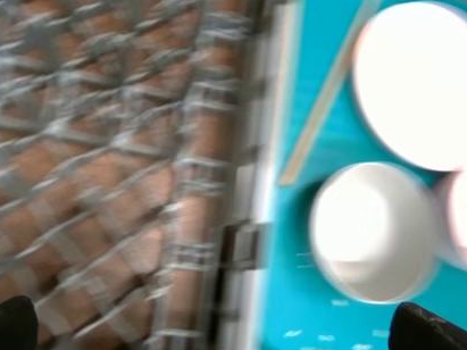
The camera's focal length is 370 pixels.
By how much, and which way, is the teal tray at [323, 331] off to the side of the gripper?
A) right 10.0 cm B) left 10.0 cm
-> A)
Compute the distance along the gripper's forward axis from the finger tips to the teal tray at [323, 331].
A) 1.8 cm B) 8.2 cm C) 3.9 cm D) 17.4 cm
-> D)
